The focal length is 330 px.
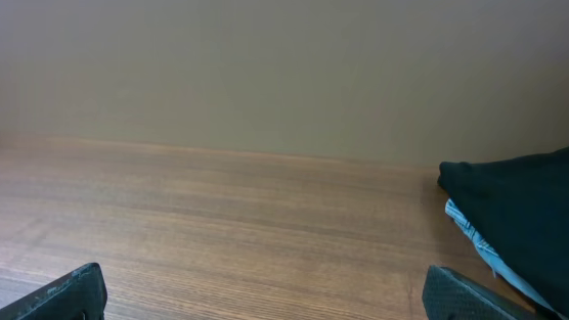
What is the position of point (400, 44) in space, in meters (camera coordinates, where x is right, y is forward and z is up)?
(0.180, 0.519, 0.179)

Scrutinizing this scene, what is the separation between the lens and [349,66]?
55.0 cm

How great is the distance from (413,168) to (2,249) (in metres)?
0.611

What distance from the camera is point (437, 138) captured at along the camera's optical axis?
1.897ft

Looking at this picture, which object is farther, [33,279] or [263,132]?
[263,132]

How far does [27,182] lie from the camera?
53.7cm

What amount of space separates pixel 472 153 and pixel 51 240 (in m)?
0.647

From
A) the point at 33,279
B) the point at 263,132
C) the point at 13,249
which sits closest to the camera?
the point at 33,279

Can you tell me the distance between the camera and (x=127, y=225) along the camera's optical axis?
17.04 inches

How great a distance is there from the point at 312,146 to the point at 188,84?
0.856 feet

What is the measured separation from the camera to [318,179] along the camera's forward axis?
1.819 feet

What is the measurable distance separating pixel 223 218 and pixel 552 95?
0.523m

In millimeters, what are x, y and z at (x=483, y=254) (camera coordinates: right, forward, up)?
(217, 368, -103)

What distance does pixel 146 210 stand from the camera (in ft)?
1.531

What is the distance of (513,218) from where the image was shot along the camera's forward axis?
0.363m

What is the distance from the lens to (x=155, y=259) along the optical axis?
0.374 m

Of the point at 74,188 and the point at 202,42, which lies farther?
the point at 202,42

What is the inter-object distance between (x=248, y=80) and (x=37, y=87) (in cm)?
47.2

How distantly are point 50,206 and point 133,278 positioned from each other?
23.1 centimetres

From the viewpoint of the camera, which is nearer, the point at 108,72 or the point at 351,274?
the point at 351,274

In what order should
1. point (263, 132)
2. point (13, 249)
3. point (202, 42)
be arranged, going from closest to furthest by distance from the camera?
1. point (13, 249)
2. point (202, 42)
3. point (263, 132)

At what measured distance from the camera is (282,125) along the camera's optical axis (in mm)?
620

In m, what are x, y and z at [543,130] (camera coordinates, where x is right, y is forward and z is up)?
(0.412, 0.539, 0.047)
